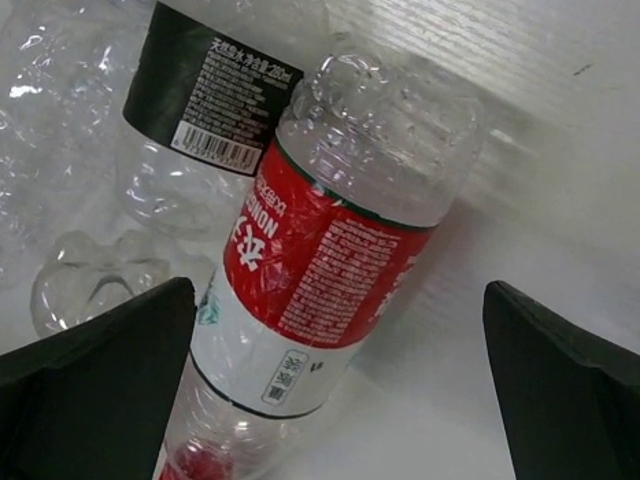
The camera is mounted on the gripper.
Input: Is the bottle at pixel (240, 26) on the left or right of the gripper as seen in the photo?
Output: left
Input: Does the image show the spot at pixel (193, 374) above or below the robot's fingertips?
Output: below
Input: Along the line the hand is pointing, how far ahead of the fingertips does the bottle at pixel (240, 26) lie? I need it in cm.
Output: 8.2
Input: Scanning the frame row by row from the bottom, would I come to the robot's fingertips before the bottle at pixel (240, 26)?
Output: yes
